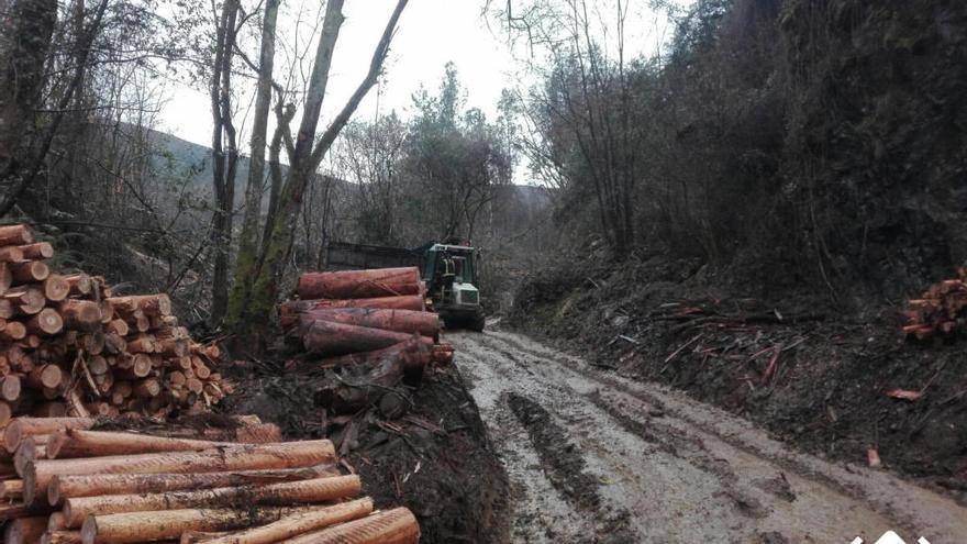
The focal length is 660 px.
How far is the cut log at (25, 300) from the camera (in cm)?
520.3
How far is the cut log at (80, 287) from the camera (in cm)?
571.1
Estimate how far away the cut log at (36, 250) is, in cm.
534.4
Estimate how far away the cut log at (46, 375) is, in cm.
527.3
